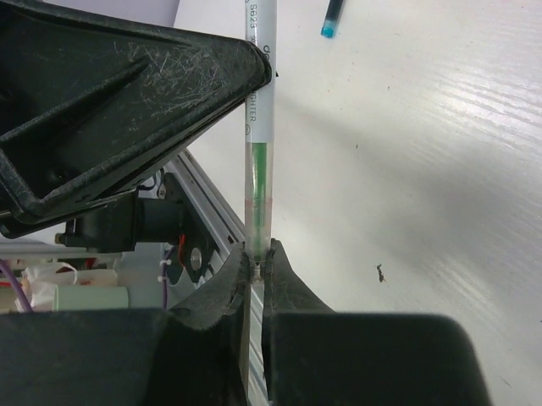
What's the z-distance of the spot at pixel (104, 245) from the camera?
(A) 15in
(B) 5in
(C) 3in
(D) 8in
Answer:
(A)
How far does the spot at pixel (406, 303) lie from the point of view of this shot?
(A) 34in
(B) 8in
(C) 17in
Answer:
(B)
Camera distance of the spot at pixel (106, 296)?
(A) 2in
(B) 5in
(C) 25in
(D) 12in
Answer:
(C)
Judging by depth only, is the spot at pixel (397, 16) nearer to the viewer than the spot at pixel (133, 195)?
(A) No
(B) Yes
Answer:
(B)
